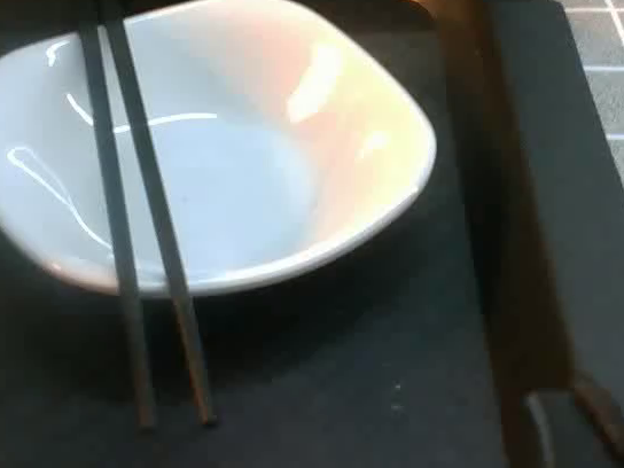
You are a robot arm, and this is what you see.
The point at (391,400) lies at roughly 10.7 in from the camera.
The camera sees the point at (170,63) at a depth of 13.6 in.
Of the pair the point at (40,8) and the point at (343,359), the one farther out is the point at (40,8).
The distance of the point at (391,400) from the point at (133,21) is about 6.2 in.
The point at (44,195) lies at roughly 12.0 in from the camera.
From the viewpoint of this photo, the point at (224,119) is 13.6 in away.
